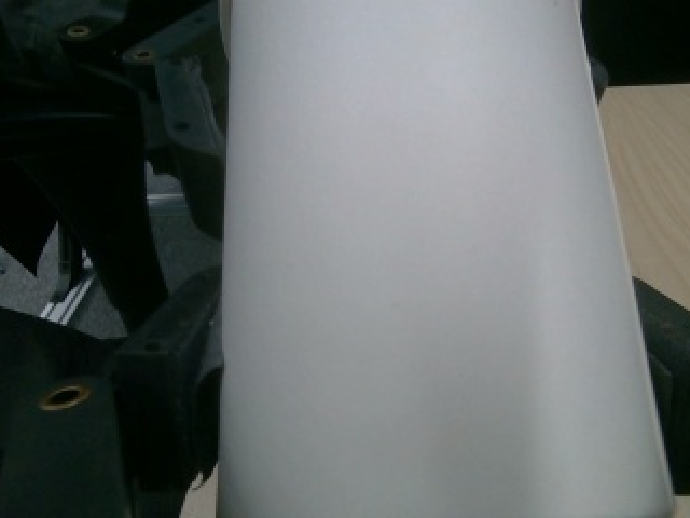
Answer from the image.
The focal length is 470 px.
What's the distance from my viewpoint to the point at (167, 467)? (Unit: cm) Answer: About 6.8 cm.
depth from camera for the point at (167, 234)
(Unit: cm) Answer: About 126.3 cm.
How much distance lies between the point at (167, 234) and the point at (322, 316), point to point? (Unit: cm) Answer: About 129.1 cm.
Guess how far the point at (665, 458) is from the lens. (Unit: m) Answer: About 0.065 m.
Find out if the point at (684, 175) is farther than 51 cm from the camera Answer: Nope.
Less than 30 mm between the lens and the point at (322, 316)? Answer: Nope.
